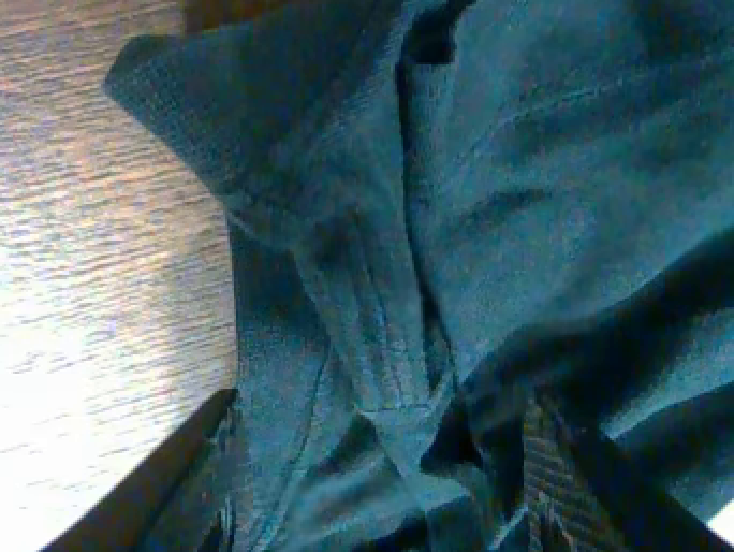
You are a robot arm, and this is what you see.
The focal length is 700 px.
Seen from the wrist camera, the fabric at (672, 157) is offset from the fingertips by 2 inches right.
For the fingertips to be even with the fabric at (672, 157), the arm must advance 2 inches.
